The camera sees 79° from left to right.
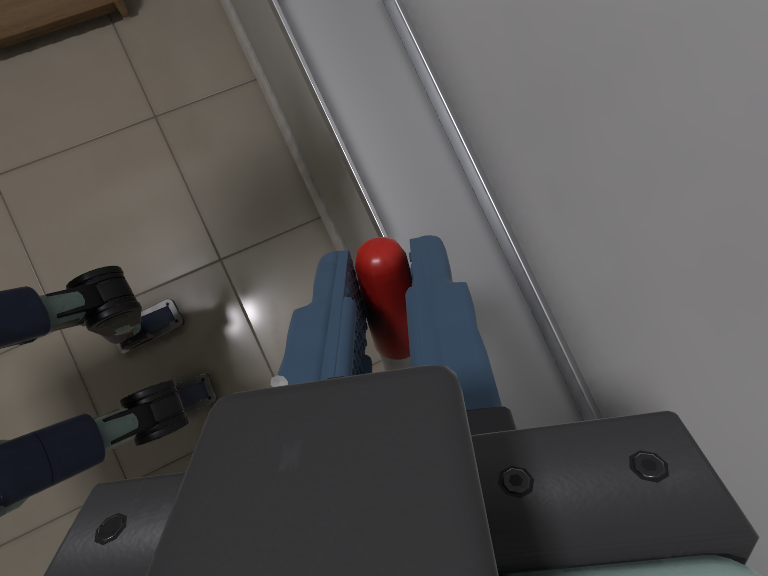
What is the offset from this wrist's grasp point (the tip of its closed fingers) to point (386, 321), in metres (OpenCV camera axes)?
(0.000, 0.014, -0.006)

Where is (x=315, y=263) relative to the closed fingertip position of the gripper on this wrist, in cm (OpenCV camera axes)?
(-17.7, -6.0, 103.6)

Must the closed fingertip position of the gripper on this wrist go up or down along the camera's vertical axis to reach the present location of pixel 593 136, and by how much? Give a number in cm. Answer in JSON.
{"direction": "up", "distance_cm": 4.8}

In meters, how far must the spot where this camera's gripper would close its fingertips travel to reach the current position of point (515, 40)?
0.103

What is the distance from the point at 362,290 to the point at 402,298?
0.52 inches

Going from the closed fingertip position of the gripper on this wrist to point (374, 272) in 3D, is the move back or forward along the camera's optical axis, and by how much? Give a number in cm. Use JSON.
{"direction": "back", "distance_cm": 1.8}

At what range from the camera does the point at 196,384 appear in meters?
1.102

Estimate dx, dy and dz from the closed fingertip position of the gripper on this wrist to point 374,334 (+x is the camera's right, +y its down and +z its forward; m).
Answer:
(-0.004, 0.019, 0.002)

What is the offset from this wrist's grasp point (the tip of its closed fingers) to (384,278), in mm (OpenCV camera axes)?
(-1, 0, -17)

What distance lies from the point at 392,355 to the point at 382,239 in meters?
0.043

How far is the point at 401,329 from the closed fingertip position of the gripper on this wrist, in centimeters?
1.8

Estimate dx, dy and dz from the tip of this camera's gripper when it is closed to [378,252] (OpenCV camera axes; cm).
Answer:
(-0.3, -0.7, -1.8)

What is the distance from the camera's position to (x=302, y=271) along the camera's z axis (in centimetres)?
118.8

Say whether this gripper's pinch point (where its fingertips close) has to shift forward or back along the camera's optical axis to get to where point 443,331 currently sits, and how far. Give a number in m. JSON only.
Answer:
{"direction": "back", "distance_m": 0.050}

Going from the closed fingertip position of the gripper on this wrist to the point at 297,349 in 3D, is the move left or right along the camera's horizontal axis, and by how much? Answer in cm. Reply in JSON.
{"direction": "left", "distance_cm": 2.2}

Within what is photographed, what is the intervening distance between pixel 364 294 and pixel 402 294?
0.040 ft

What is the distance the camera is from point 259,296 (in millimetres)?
1169

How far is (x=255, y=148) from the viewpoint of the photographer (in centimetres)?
120.3

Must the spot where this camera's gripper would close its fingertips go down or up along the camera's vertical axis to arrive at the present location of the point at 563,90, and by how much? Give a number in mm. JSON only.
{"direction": "up", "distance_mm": 65}

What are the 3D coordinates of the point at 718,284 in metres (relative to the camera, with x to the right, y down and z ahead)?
(0.098, -0.001, 0.136)
